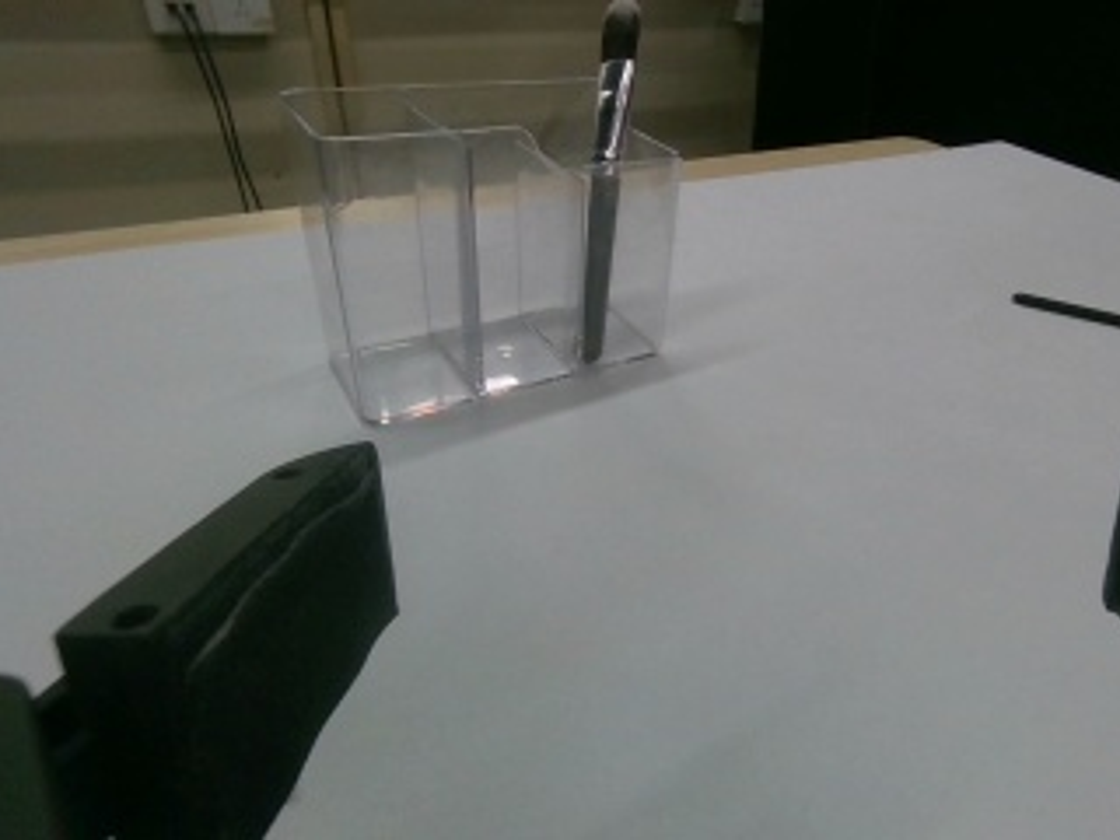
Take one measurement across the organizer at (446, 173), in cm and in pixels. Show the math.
Real size ≈ 11.3 cm
Edge pixels: (472, 87), (524, 387)
Apparent size = √((524 − 472)² + (387 − 87)²) = 304 px
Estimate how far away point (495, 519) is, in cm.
23.9
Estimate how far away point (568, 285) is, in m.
0.282
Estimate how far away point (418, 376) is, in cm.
26.7
